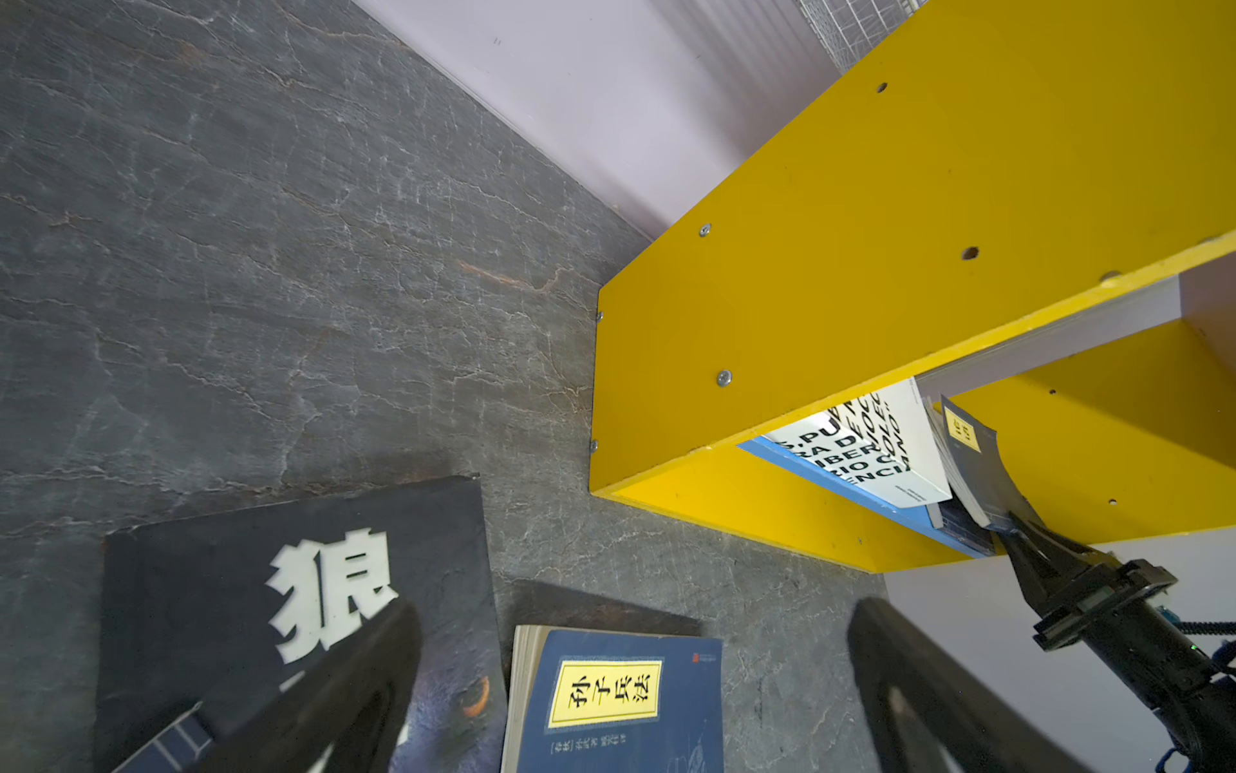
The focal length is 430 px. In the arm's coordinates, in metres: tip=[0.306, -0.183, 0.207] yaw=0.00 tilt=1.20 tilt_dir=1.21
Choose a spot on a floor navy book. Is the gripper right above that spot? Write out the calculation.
Floor navy book: at (615, 703)
Spot straight below the gripper: (356, 668)
Offset right in the picture ~ 0.141 m
Offset up in the picture ~ -0.015 m
Picture right, in the arm's axes = (cos(yaw), sin(yaw)) = (cos(0.00), sin(0.00)) = (1.000, 0.000)
Picture up, in the arm's axes = (-sin(yaw), cos(yaw)) = (0.000, 1.000)
Move = offset right * picture right + offset up * picture up = 0.141 * (1.000, 0.000) + (-0.015) * (0.000, 1.000) = (0.141, -0.015) m
Target = tip + move = (0.306, -0.183) + (0.141, -0.015) = (0.447, -0.198) m
Distance to move = sqrt(0.141**2 + (-0.015)**2) = 0.142 m
Lined up (within 0.02 m)? 0.142 >= 0.02, so no
